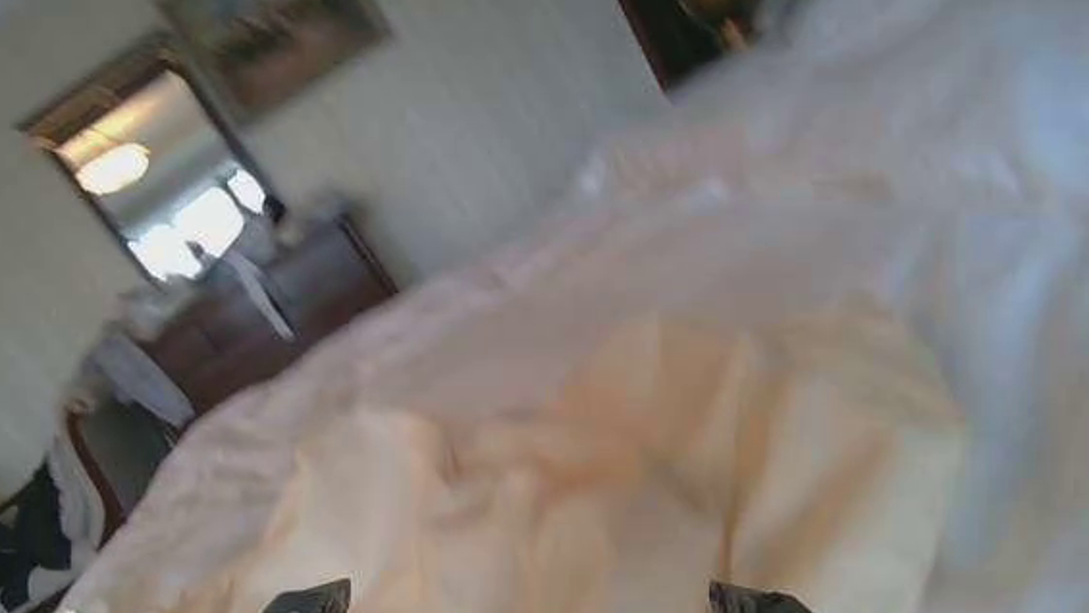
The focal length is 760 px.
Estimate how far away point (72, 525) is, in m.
3.039
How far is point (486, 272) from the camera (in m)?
1.400
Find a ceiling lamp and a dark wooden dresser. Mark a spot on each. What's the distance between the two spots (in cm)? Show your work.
Ceiling lamp: pixel (120, 166), depth ≈ 328.5 cm
Dark wooden dresser: pixel (218, 347), depth ≈ 312.4 cm
Difference in the image plane ≈ 95.3 cm
Depth difference = 328.5 - 312.4 = 16.1 cm
Total distance = √(difference in the image plane² + depth difference²) = √(95.3² + 16.1²) = 96.7 cm
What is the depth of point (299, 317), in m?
3.138
